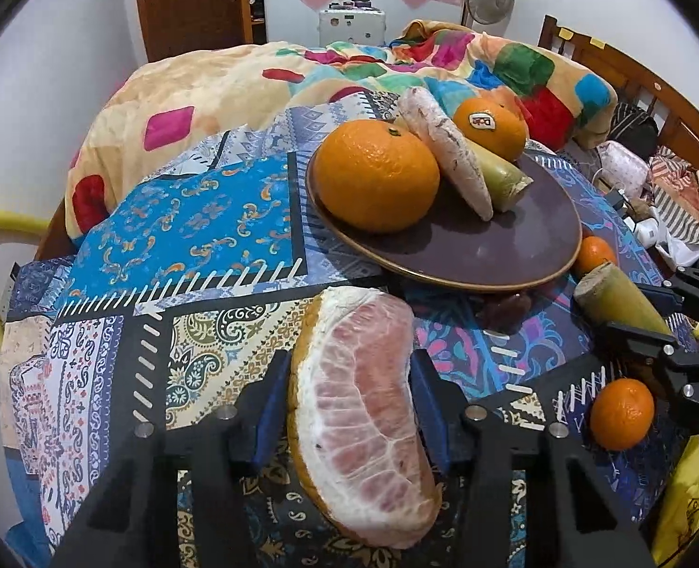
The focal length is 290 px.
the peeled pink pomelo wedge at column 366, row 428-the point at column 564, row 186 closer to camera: the peeled pink pomelo wedge at column 366, row 428
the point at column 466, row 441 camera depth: 2.6 inches
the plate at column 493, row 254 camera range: 6.0 inches
